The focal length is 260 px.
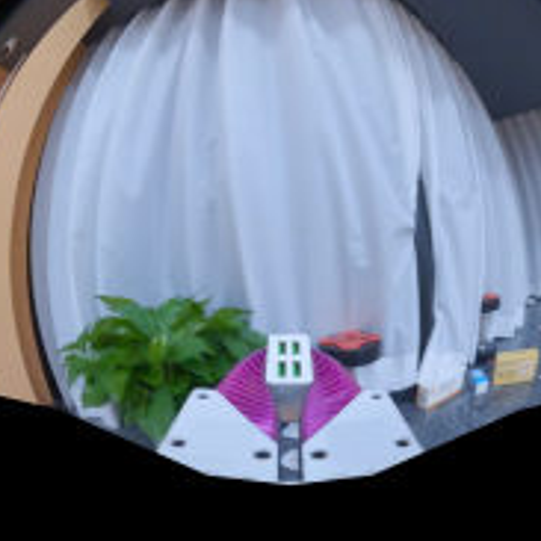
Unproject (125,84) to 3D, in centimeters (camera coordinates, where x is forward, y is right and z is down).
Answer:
(49.3, -43.0, -51.0)

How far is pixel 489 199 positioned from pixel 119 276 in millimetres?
1362

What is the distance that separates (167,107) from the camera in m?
0.567

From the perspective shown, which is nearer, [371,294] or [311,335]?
[371,294]

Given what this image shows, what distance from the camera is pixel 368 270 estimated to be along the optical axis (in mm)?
608

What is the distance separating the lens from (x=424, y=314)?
2.185 feet

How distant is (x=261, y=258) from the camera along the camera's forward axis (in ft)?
1.952

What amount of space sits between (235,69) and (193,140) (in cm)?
21.5

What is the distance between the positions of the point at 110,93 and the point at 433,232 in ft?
3.449

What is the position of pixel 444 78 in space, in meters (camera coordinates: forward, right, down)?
(0.545, 0.602, -0.666)

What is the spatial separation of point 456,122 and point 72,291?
1235mm

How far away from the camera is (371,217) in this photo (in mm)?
573

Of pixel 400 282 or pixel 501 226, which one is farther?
pixel 501 226

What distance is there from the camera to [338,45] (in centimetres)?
49.0

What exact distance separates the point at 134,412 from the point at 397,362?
67.1 cm

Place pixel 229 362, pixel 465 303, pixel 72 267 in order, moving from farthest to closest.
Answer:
1. pixel 465 303
2. pixel 72 267
3. pixel 229 362

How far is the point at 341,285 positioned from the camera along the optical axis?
64.0cm

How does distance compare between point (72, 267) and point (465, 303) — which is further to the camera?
point (465, 303)

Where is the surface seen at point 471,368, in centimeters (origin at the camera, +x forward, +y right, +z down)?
(70.2, 74.8, 39.6)

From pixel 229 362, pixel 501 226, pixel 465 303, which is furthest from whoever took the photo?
pixel 501 226

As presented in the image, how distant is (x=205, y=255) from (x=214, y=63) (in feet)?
1.827

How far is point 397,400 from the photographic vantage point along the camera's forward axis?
65.0 centimetres

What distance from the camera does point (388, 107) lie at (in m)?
0.543
